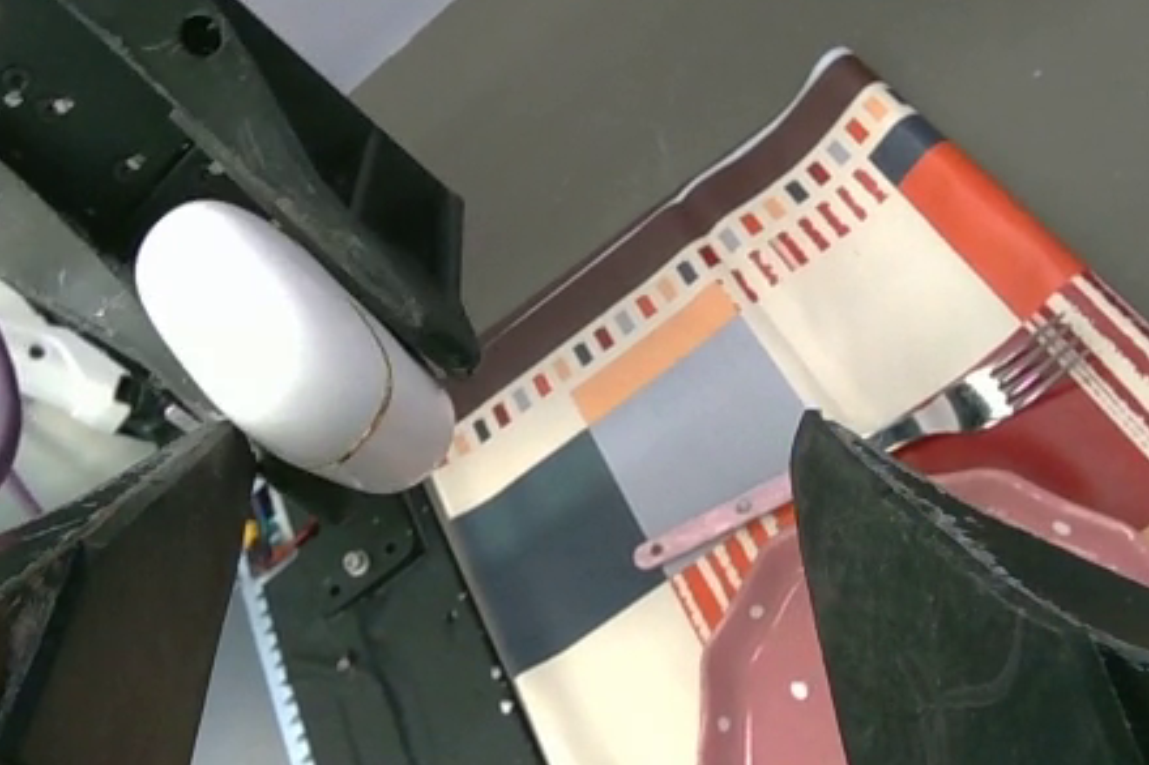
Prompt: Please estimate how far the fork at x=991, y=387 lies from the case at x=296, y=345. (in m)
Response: ~0.369 m

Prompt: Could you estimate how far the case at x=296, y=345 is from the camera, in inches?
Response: ~5.5 in

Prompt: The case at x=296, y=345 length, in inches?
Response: ~2.2 in

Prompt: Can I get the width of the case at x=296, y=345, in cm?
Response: ~2.4 cm

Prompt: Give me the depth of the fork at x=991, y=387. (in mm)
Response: ~433 mm

